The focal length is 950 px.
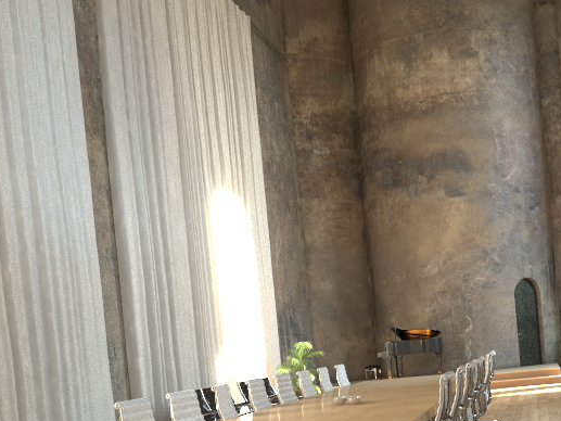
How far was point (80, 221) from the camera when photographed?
42.0ft

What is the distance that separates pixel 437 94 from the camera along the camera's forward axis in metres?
24.8

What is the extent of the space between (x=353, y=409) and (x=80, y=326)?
6329 millimetres

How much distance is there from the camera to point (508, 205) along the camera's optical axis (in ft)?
80.0

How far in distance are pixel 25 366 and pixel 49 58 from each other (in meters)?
3.98

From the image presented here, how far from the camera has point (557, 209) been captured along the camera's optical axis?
25535 mm

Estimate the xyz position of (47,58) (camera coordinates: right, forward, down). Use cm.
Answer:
(-284, 1265, -181)

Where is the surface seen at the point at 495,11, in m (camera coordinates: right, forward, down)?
(5.49, 25.16, -5.00)

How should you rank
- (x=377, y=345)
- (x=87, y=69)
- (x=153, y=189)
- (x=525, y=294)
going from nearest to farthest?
(x=87, y=69) → (x=153, y=189) → (x=525, y=294) → (x=377, y=345)

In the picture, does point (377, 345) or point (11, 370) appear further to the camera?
point (377, 345)

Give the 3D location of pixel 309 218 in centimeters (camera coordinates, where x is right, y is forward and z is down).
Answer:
(78, 2563, 22)

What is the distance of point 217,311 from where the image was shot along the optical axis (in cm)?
1741

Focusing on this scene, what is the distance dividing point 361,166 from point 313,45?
3395 millimetres

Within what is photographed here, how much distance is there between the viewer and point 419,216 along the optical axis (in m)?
24.7

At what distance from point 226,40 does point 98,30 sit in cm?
600

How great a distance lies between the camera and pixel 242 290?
19.2 metres

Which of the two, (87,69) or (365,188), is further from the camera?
(365,188)

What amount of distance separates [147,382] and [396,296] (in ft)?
39.6

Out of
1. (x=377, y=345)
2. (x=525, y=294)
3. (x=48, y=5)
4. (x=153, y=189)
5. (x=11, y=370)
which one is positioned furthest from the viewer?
(x=377, y=345)

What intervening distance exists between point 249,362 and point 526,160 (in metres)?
10.3

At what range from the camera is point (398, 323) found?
81.8 feet

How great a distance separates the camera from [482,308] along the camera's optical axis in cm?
2387
